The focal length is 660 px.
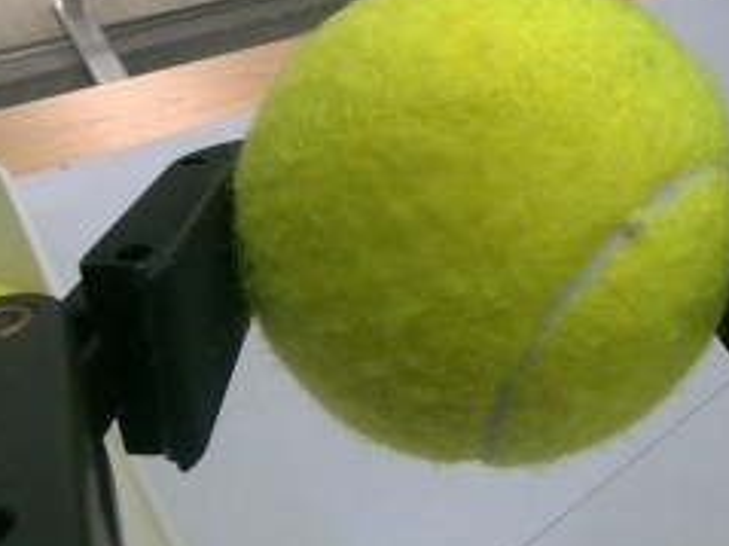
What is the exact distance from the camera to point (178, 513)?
25.3 centimetres

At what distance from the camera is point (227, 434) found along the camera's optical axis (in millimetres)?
273

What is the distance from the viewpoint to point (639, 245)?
0.058 meters

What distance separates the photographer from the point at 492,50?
0.191ft

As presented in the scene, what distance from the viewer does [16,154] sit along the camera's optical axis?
416mm

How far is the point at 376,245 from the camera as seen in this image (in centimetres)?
6.1

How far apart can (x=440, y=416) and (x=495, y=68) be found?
0.034 metres

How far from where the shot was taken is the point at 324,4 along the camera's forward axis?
1.949 m

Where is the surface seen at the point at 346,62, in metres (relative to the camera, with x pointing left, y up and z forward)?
(0.002, 0.020, 0.064)

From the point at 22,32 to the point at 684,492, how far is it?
1896 mm

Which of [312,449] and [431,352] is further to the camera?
[312,449]

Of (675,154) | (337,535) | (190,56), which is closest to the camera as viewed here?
(675,154)

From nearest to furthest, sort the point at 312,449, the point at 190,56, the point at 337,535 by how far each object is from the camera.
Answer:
the point at 337,535
the point at 312,449
the point at 190,56

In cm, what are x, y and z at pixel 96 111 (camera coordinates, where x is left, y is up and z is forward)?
(17.4, 10.6, 44.7)

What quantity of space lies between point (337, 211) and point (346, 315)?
0.010m

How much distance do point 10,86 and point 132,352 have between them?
5.720 ft

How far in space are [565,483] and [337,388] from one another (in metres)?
0.223

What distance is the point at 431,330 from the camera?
0.062 metres

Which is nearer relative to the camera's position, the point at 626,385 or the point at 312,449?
the point at 626,385

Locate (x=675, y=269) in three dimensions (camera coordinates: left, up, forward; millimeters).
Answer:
(-30, 0, 60)

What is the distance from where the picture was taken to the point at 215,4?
189.6 centimetres

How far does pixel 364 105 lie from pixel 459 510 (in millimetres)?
226

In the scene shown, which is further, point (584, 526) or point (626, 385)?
point (584, 526)
